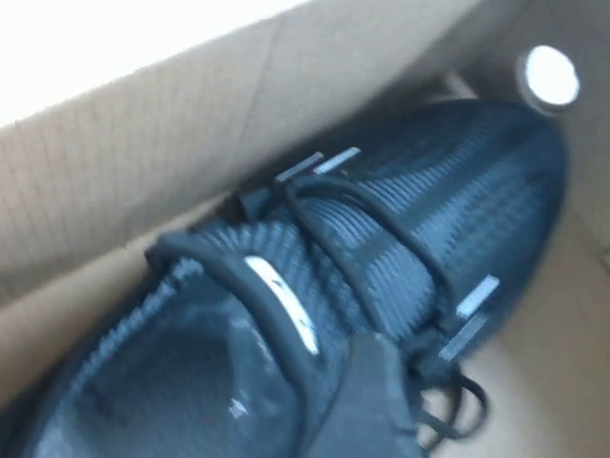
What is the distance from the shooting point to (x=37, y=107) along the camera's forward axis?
0.15m

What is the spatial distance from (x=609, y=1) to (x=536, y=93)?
0.05 meters

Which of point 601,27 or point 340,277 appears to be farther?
point 601,27

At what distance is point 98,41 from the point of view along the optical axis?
6.63 inches

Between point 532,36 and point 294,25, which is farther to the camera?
point 532,36

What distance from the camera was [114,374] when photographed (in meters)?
0.19

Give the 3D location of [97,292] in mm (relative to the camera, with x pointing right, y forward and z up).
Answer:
(-73, 265, -22)

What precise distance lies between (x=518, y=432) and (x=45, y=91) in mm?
217

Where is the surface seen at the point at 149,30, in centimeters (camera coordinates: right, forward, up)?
(-3.5, 17.1, 4.5)

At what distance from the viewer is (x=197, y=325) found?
0.20 metres

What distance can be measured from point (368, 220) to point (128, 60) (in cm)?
9.8

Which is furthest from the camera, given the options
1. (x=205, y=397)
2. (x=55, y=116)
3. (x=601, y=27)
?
(x=601, y=27)

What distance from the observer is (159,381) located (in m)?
0.19

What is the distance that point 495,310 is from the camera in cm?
26.1

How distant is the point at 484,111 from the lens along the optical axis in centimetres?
28.6

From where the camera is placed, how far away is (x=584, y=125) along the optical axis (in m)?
0.28

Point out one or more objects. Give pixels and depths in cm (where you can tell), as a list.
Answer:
- shoe (399, 236): 23.5 cm
- cardboard walls (151, 173)

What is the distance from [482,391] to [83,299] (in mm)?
152
